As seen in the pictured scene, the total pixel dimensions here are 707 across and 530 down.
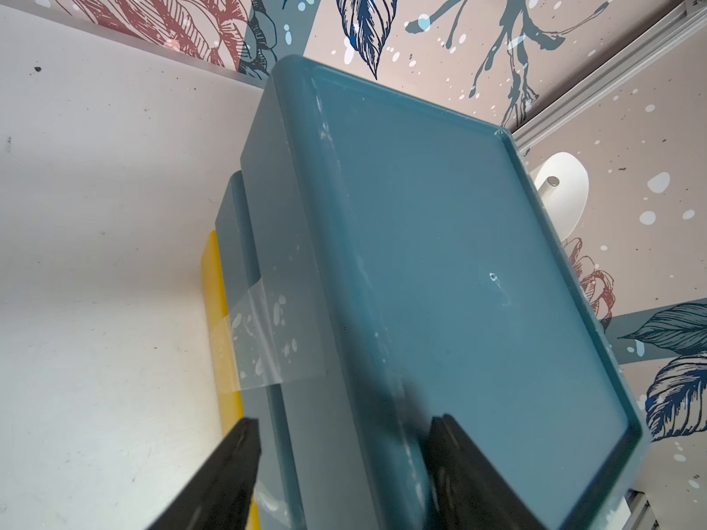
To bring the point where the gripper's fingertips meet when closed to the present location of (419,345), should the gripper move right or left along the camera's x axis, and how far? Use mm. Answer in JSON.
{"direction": "right", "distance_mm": 27}

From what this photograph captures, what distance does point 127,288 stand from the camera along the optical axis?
25.0cm

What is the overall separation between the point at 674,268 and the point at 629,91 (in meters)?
0.333

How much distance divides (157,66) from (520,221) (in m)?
0.419

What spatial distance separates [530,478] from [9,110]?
442 millimetres

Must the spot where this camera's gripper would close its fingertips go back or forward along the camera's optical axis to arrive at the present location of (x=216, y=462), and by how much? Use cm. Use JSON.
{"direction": "back", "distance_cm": 2.3}

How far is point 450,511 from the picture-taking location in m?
0.081

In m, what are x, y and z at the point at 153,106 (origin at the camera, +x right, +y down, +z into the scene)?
(-0.224, -0.166, 0.322)

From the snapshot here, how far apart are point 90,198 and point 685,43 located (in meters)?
0.923

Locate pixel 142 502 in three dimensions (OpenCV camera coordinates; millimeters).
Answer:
(-152, 160, 211)

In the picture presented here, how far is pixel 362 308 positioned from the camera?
101 millimetres

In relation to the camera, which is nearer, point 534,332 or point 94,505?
point 534,332

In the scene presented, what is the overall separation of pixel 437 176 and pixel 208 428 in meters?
0.256

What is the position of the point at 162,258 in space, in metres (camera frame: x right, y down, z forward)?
(-0.180, -0.006, 0.274)

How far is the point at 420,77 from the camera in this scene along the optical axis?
55.5 cm

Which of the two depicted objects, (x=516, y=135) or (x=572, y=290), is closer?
(x=572, y=290)

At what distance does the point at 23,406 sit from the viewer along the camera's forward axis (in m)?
0.195

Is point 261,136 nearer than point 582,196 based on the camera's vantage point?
Yes

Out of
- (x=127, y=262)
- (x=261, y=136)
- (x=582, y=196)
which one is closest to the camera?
(x=261, y=136)

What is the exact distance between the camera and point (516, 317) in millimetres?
158

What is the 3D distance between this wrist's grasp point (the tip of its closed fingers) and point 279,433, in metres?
0.059

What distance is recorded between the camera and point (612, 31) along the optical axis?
1.896 ft

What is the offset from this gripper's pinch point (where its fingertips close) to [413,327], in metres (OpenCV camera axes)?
(0.026, -0.026, 0.019)

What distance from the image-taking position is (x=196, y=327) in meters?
0.269

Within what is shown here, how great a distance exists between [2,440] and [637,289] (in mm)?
886

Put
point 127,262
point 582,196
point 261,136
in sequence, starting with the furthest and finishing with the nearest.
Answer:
point 582,196, point 127,262, point 261,136

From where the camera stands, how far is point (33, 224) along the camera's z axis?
0.755 ft
